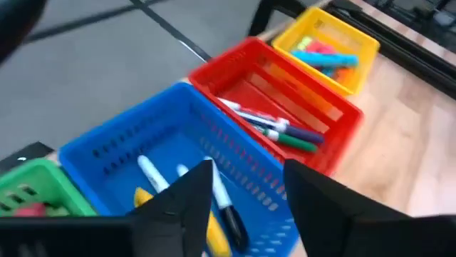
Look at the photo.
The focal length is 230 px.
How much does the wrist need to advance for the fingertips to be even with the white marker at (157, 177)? Approximately 76 mm.
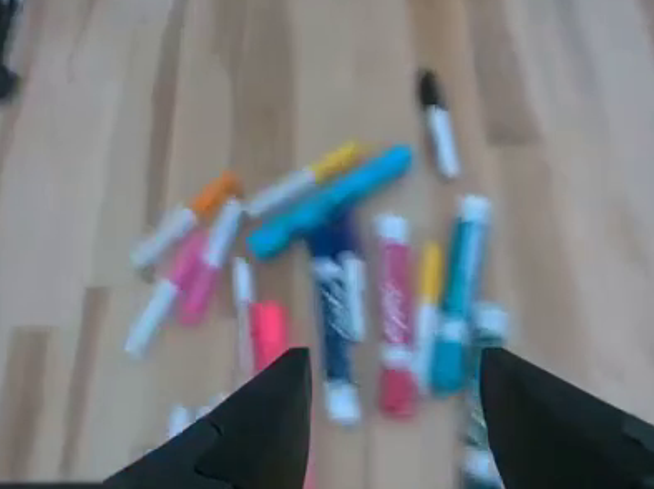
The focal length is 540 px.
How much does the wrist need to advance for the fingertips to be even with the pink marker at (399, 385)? Approximately 156 mm.
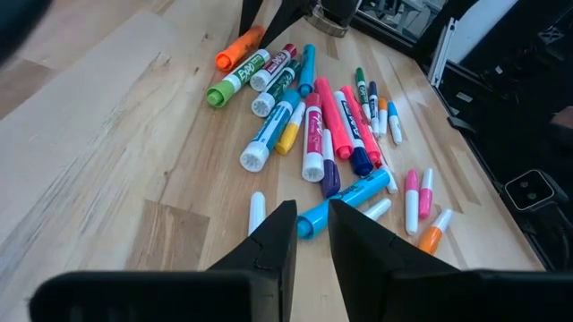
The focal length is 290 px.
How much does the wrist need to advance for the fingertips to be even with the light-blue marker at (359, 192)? Approximately 120 mm.
